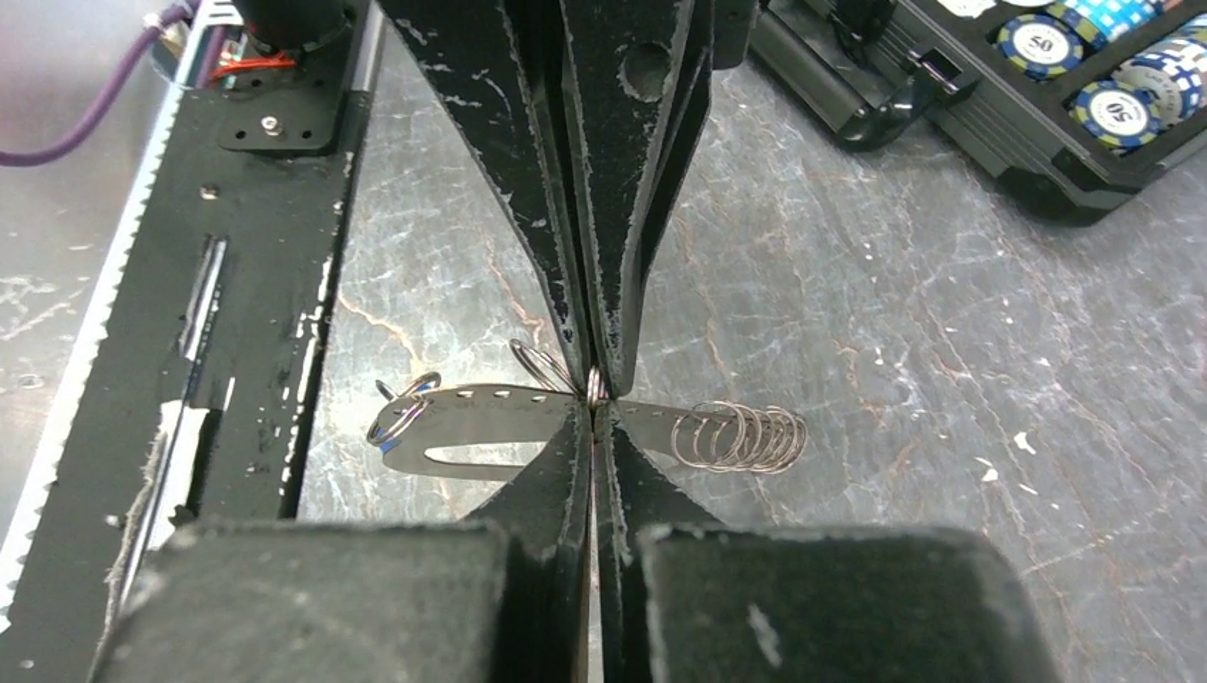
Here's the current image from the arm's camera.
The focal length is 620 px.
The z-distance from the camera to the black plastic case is 32 cm.
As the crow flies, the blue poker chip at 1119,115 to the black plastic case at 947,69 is 8 cm.
